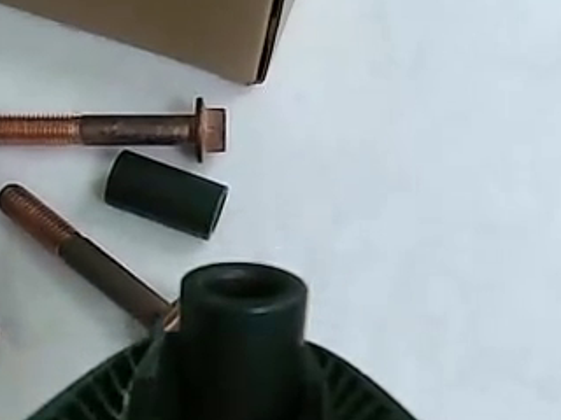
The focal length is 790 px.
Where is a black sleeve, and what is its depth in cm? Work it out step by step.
Location: (239, 406)
Edge pixels: (177, 391), (305, 394)
Size in the image = √((305 - 177)² + (394 - 391)²) = 128 px
Real size ≈ 2.2 cm
Depth = focal length × real size / size in the image = 790 × 2.2 / 128 = 13.6 cm
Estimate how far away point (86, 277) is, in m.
0.234
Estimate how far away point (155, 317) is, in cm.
22.8
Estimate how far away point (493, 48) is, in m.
0.294
